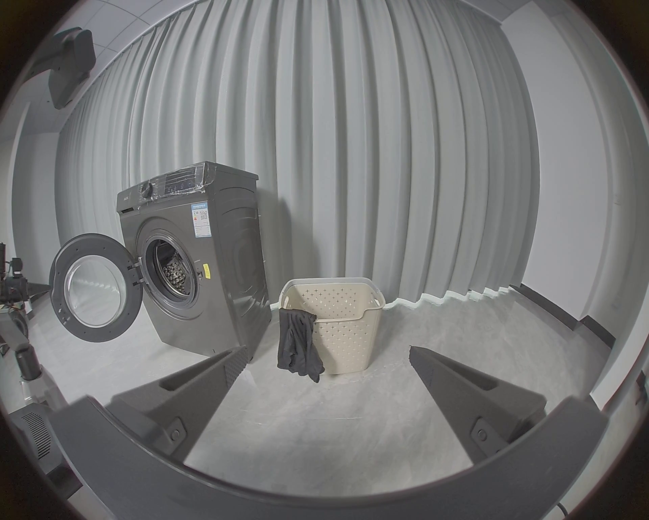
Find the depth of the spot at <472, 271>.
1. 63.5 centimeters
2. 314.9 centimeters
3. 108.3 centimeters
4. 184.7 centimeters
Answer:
3.
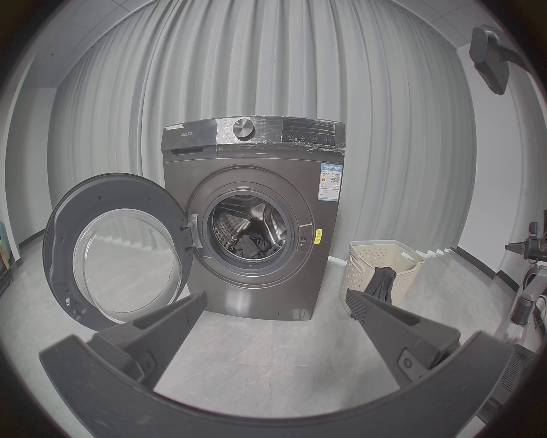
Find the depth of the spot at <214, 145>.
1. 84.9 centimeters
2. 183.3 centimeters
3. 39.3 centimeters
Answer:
3.
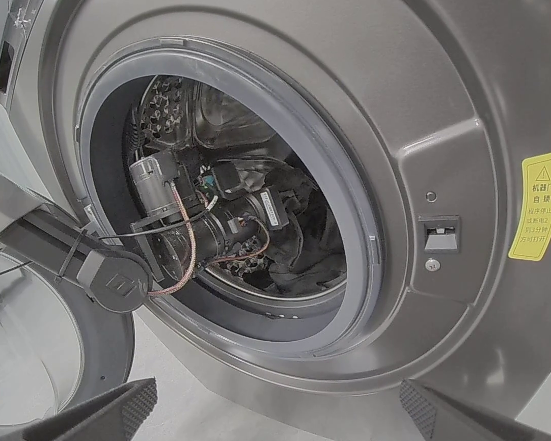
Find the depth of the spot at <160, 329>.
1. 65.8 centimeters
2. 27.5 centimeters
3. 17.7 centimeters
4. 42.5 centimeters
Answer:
4.
